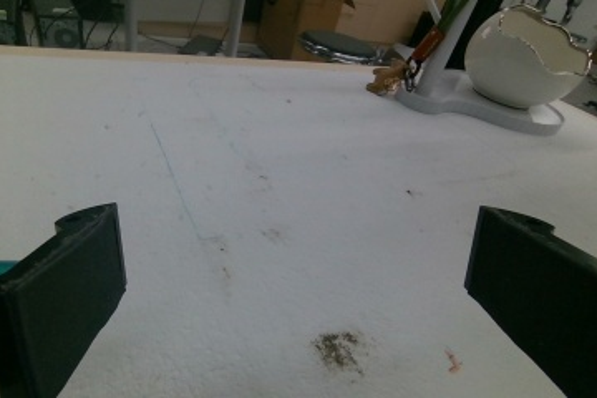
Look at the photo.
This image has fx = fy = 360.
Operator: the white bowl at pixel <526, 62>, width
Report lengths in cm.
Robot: About 12.4 cm, judging by the image.
